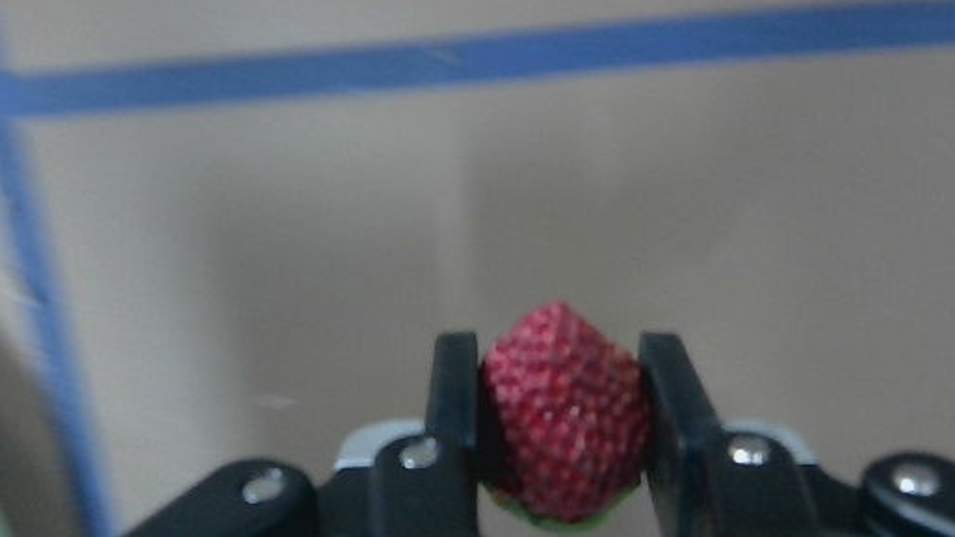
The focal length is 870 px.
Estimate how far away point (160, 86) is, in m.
0.183
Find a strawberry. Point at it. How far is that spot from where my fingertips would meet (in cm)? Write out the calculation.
Where the fingertips would meet: pixel (560, 393), depth ≈ 15.9 cm
Strawberry: pixel (563, 391), depth ≈ 13.5 cm
Forward = object depth - fingertip depth = 13.5 - 15.9 = -2.4 cm
Right of the fingertips ≈ -0.1 cm
Down from the fingertips ≈ -0.6 cm
Distance = √(forward² + right² + down²) = √((-2.4)² + (-0.1)² + (-0.6)²) = 2.5 cm
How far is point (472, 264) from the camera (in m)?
0.190
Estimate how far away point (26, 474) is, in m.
0.207
